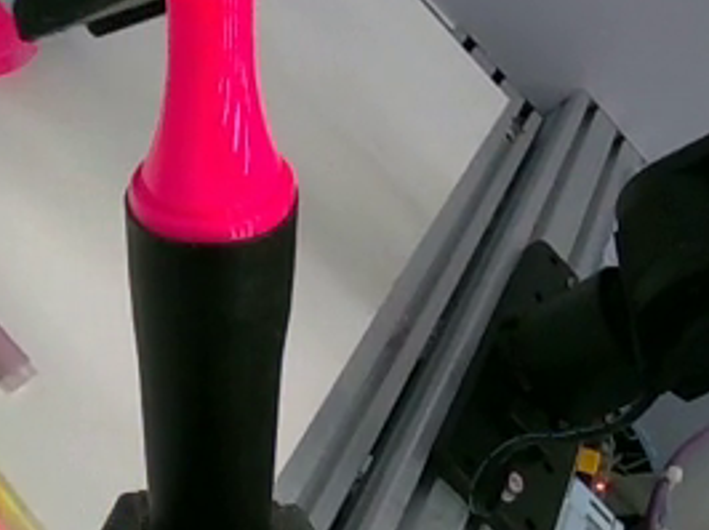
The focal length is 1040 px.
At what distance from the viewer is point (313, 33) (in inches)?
22.81

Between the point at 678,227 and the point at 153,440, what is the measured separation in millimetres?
373

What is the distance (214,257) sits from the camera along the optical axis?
95mm

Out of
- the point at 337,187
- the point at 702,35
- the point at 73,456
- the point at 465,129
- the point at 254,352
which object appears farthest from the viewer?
the point at 702,35

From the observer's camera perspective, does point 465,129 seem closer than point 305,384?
No

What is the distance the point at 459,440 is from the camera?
462 millimetres

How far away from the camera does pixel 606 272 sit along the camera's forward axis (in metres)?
0.498

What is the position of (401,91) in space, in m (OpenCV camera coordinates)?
(0.025, -0.096, 0.611)

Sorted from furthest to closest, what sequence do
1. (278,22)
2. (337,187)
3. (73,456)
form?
(278,22)
(337,187)
(73,456)

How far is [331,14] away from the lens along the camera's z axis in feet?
1.979

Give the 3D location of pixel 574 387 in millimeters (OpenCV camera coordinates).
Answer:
(101, 58, 494)

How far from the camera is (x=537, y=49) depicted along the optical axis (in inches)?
30.83

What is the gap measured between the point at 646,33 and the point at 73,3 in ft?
1.687

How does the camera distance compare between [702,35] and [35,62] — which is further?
[702,35]

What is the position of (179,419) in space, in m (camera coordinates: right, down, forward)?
(-0.018, 0.016, 0.103)

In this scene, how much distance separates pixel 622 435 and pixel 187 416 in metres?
0.511

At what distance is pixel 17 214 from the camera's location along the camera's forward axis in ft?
1.216

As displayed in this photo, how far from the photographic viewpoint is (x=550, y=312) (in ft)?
1.668

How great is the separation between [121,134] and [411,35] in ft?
0.902

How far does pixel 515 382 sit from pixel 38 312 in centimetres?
24.3

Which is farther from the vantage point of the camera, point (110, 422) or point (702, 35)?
point (702, 35)

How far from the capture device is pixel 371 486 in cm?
42.6

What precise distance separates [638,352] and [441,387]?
87 millimetres
